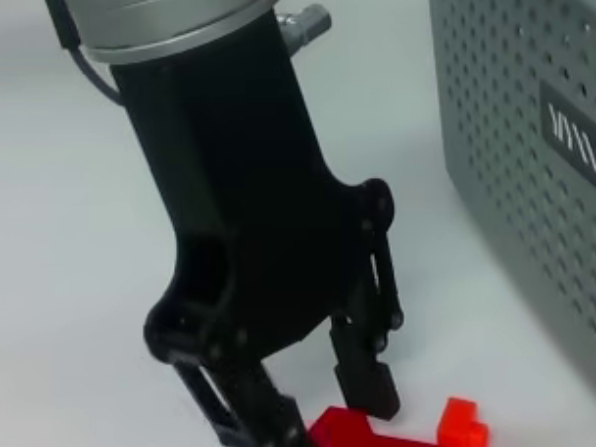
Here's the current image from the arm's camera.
<question>Report the depth value at pixel (x=510, y=444). (Unit: millimetres)</question>
<answer>395 mm</answer>
<question>Report the depth value at pixel (x=400, y=77). (Unit: millimetres)</question>
<answer>587 mm</answer>
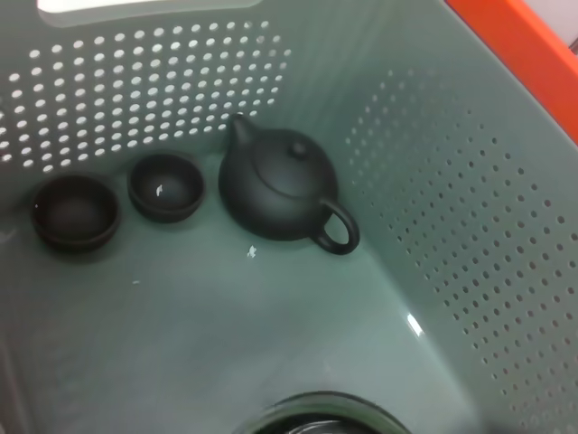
<question>Report the depth value at the dark teapot located at (x=282, y=188). (Unit: millimetres)</question>
<answer>340 mm</answer>
<question>Report the depth value at pixel (x=134, y=231). (Unit: millimetres)</question>
<answer>338 mm</answer>
